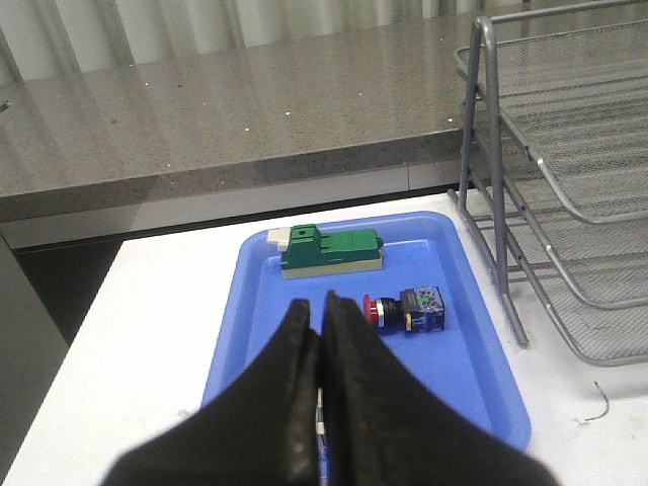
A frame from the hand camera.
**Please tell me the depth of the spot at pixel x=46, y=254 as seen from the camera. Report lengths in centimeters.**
In this image, the depth of the spot at pixel x=46, y=254 is roughly 74.6 centimeters.

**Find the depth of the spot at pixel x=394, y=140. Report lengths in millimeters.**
The camera sees the spot at pixel x=394, y=140 at a depth of 657 millimeters.

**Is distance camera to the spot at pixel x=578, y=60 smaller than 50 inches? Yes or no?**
yes

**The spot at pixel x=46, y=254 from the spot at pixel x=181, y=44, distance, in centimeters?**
The straight-line distance between the spot at pixel x=46, y=254 and the spot at pixel x=181, y=44 is 65.8 centimeters.

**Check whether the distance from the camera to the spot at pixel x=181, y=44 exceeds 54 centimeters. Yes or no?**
yes

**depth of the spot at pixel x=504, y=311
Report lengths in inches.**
The distance from the camera to the spot at pixel x=504, y=311 is 19.8 inches.

